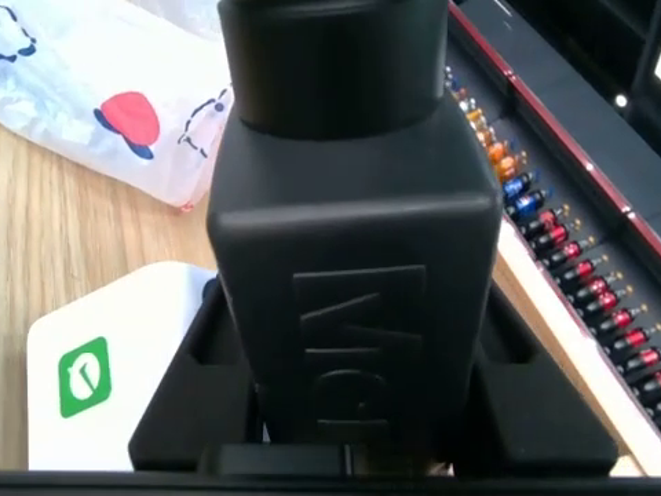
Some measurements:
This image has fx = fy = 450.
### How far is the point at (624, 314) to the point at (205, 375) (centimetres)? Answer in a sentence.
The point at (624, 314) and the point at (205, 375) are 202.1 cm apart.

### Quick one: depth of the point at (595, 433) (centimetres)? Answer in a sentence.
Relative to the camera, the point at (595, 433) sits at a depth of 6.9 cm.

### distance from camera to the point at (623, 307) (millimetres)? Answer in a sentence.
The camera sees the point at (623, 307) at a depth of 1750 mm.

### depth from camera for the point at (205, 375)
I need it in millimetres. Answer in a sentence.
The distance from the camera to the point at (205, 375) is 77 mm.

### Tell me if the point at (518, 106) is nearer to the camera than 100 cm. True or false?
False

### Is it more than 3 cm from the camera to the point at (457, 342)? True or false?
True

